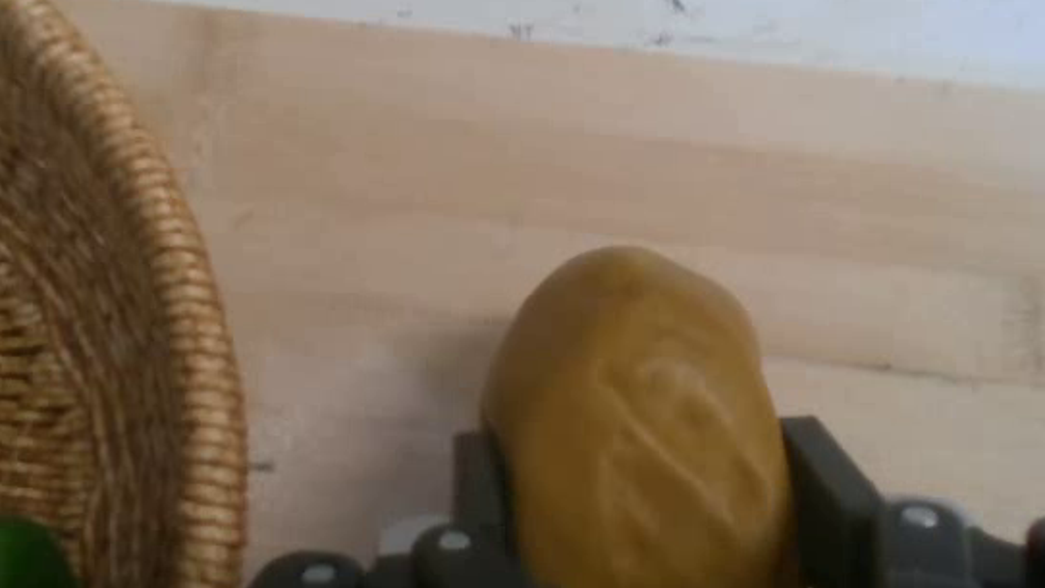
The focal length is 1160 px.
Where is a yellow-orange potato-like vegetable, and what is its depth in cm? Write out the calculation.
Location: (627, 401)
Opposite edges: (514, 502), (779, 434)
Span in pixels = sqrt((779 - 514)^2 + (502 - 434)^2) = 274 px
Actual span ≈ 3.9 cm
Distance from the camera = focal length * actual span / span in pixels = 1160 * 3.9 / 274 = 16.5 cm
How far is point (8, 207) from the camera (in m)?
0.256
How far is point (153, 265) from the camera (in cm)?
19.4
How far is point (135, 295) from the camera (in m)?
0.220
